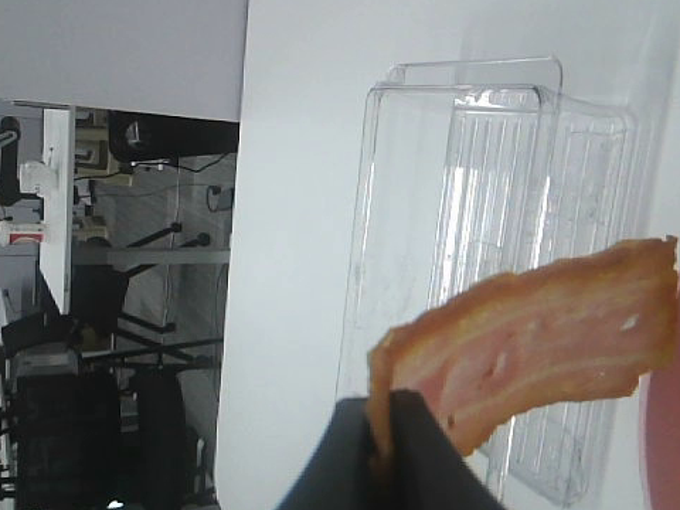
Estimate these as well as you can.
Can you tell how far pixel (x=310, y=126) is from the camera, in metres? Roughly is fine. Use a full sentence. The camera depth at pixel (x=310, y=126) is 0.5 meters.
Given pixel (x=13, y=292) and pixel (x=97, y=30), return the one farther from the camera. Use a full sentence. Of pixel (x=13, y=292) and pixel (x=97, y=30), the one with the larger depth is pixel (x=13, y=292).
Which is closer to where the photo was taken from, pixel (x=115, y=393) or pixel (x=567, y=475)? Use a full sentence. Checking pixel (x=115, y=393) against pixel (x=567, y=475), the one with less depth is pixel (x=567, y=475).
What's the depth to pixel (x=170, y=335), in metres? Roughly is fine. Use a full sentence. In this image, the depth of pixel (x=170, y=335) is roughly 3.8 meters.
How far is pixel (x=40, y=417) from me, looking through this camera, in metres? Roughly is fine. Use a full sentence. Along the camera's viewing axis, pixel (x=40, y=417) is 2.7 meters out.
Please estimate how far pixel (x=115, y=393) lies from pixel (x=40, y=417). [metres] Roughly is fine. Use a full sentence. The vector from pixel (x=115, y=393) to pixel (x=40, y=417) has a length of 0.3 meters.
